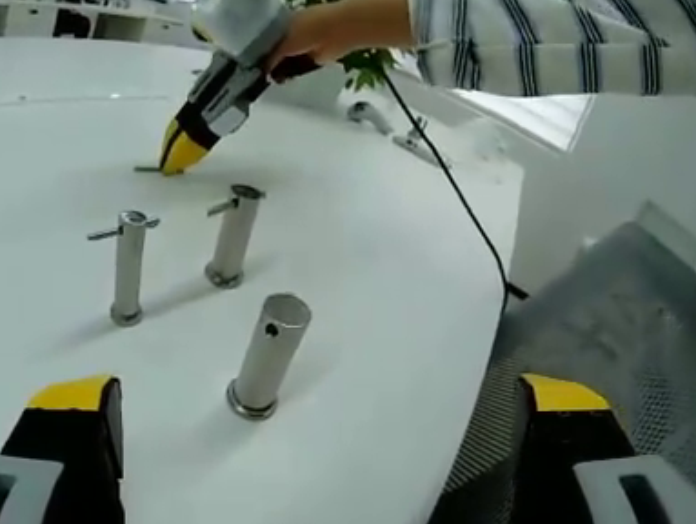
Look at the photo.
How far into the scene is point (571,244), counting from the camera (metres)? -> About 2.12 metres
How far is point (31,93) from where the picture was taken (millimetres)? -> About 351 millimetres
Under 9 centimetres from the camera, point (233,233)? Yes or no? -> No
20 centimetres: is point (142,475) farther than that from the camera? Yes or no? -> No
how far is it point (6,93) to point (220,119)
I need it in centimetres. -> About 36 centimetres
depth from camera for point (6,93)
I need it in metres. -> About 0.32 metres
